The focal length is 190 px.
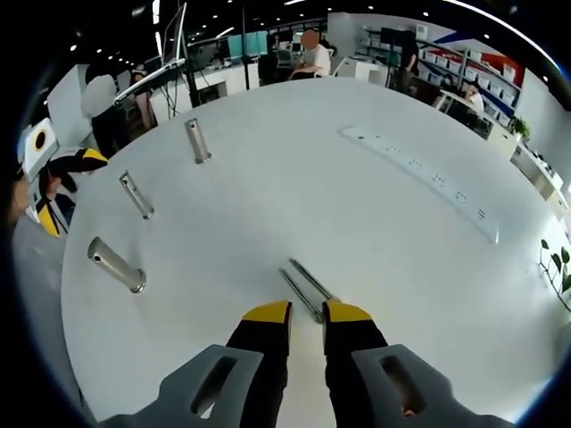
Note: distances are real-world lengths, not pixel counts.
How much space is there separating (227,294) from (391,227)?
15.7 cm

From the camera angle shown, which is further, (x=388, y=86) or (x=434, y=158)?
(x=388, y=86)

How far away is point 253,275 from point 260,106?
40.0cm

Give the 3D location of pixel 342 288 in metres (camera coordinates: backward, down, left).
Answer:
(-0.133, 0.053, -0.034)

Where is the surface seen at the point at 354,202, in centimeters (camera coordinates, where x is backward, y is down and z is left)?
(-18.7, -1.5, -5.9)

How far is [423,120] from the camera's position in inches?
14.89

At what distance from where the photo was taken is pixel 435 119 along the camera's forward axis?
1.362ft

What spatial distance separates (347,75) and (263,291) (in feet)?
11.546

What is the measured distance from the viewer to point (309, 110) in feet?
1.180

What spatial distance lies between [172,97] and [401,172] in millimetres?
1976

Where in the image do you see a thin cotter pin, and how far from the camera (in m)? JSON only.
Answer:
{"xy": [299, 291], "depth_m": 0.132}

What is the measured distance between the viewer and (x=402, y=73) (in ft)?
8.070

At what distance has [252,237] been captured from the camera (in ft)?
0.534

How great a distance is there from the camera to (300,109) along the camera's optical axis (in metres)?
0.363

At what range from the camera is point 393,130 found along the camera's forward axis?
0.308 meters

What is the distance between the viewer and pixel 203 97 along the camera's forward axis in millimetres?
1889

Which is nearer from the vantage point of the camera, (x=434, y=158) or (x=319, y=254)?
(x=319, y=254)

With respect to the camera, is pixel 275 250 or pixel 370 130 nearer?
pixel 275 250
